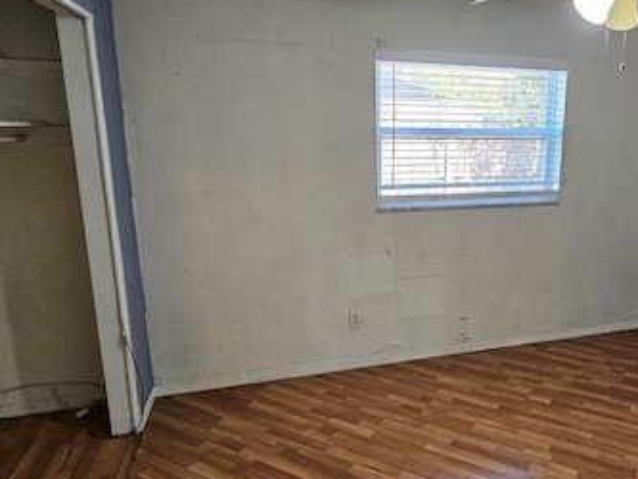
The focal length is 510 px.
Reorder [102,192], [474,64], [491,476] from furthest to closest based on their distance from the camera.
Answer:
[474,64] → [102,192] → [491,476]

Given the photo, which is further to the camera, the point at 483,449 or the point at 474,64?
the point at 474,64

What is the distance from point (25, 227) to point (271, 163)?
115 cm

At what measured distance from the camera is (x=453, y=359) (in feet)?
10.5

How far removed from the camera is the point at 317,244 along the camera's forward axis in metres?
2.99

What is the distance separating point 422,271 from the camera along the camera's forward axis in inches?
123

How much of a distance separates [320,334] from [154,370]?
904mm

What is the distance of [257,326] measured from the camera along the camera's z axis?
3045 mm

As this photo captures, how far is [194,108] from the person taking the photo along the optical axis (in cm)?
275

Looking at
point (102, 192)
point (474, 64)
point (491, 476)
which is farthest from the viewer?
point (474, 64)

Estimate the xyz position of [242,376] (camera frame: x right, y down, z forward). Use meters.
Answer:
(-0.41, 0.79, 3.09)

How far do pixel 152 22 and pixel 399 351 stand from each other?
224 centimetres

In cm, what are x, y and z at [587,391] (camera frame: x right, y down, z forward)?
(152, 87, 264)

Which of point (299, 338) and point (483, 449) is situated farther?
point (299, 338)

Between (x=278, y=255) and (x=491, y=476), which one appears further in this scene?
(x=278, y=255)

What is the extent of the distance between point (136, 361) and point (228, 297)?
1.76 feet

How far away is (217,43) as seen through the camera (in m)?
2.71

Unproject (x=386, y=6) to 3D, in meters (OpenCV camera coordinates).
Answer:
(0.38, -1.26, 2.76)

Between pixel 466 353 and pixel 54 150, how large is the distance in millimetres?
2526

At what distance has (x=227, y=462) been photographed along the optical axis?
7.78ft

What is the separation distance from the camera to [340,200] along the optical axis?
2948 millimetres

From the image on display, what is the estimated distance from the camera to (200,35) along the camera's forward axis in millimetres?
2690

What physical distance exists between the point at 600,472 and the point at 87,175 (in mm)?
2537
